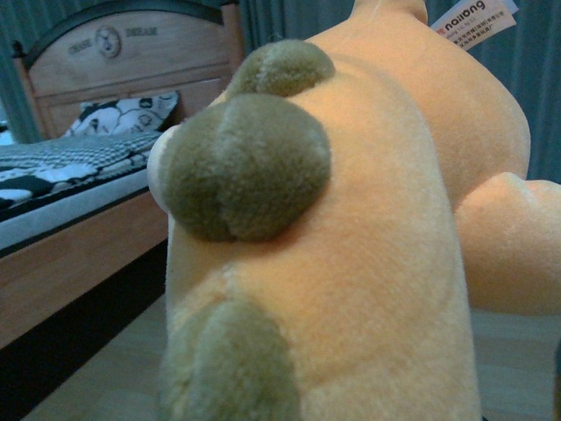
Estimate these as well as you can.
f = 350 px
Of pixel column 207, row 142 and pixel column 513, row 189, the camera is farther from pixel column 513, row 189.
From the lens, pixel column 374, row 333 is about 6.8 cm away.
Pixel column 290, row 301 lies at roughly 6.7 cm from the camera.
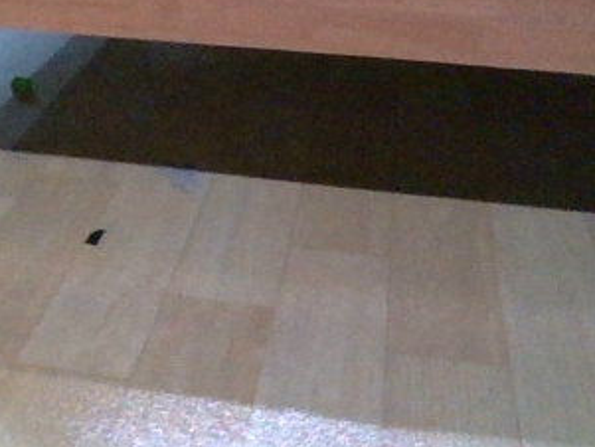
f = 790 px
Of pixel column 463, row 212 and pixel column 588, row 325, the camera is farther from pixel column 463, row 212.
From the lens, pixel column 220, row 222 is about 102.8 cm away.
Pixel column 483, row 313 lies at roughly 90.8 cm from the camera.
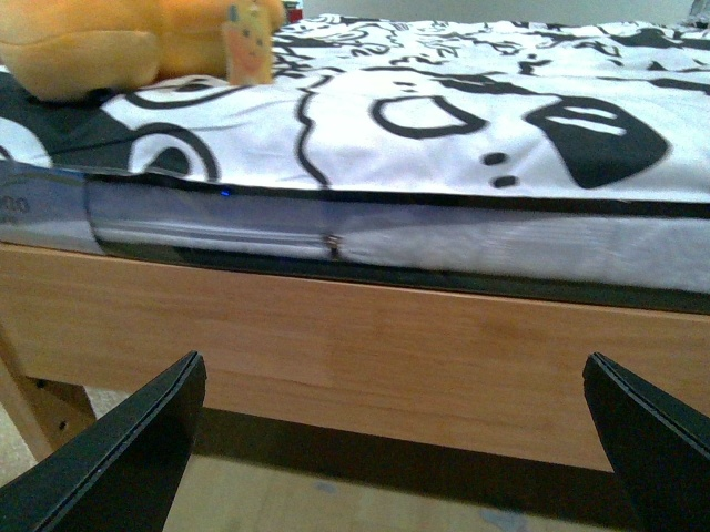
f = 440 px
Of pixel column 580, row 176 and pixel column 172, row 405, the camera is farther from pixel column 580, row 176.
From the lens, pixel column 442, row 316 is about 30.8 cm away.
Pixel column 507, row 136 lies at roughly 25.7 cm from the camera.
